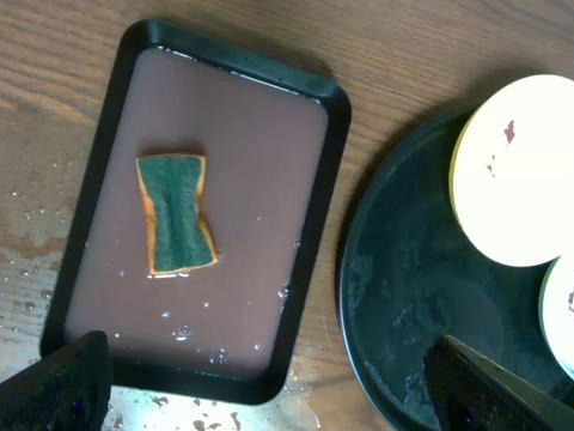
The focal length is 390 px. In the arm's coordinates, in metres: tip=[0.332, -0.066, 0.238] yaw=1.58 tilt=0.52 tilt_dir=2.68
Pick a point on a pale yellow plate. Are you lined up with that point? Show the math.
Pale yellow plate: at (531, 168)
Where the gripper would land: (196, 258)
Offset right in the image ≈ 0.337 m
Offset up in the image ≈ 0.088 m
Image right, in the arm's axes = (cos(yaw), sin(yaw)) = (cos(1.58), sin(1.58)) = (-0.009, 1.000)
Image up, in the arm's axes = (-sin(yaw), cos(yaw)) = (-1.000, -0.009)
Move = offset right × image right + offset up × image up = 0.337 × (-0.009, 1.000) + 0.088 × (-1.000, -0.009) = (-0.091, 0.336) m
Target = tip + move = (0.332, -0.066) + (-0.091, 0.336) = (0.241, 0.270) m
Distance to move = √((-0.091)² + 0.336²) = 0.348 m
Lined up (within 0.02 m)? 0.348 ≥ 0.02, so no
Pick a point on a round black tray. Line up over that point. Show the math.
Round black tray: at (398, 313)
Where the gripper would land: (196, 258)
Offset right in the image ≈ 0.195 m
Offset up in the image ≈ -0.058 m
Image right, in the arm's axes = (cos(yaw), sin(yaw)) = (cos(1.58), sin(1.58)) = (-0.009, 1.000)
Image up, in the arm's axes = (-sin(yaw), cos(yaw)) = (-1.000, -0.009)
Move = offset right × image right + offset up × image up = 0.195 × (-0.009, 1.000) + (-0.058) × (-1.000, -0.009) = (0.056, 0.196) m
Target = tip + move = (0.332, -0.066) + (0.056, 0.196) = (0.388, 0.130) m
Distance to move = √(0.056² + 0.196²) = 0.204 m
Already lined up (within 0.02 m)? 0.204 ≥ 0.02, so no
